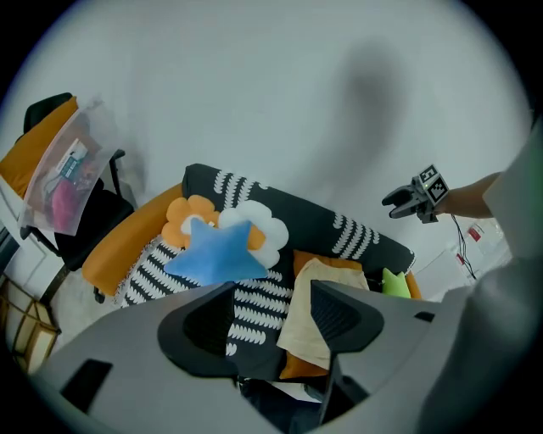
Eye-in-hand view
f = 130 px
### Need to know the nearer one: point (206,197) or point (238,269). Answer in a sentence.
Of point (238,269) and point (206,197), the one nearer the lens is point (238,269).

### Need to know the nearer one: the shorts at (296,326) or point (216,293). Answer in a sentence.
Of point (216,293) and the shorts at (296,326), the one nearer the lens is point (216,293).

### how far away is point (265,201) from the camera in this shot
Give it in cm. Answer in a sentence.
From the lens, point (265,201) is about 58.1 cm away.

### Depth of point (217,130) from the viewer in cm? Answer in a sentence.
The depth of point (217,130) is 48.5 cm.

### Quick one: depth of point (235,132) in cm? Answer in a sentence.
From where the picture was taken, point (235,132) is about 48.5 cm away.

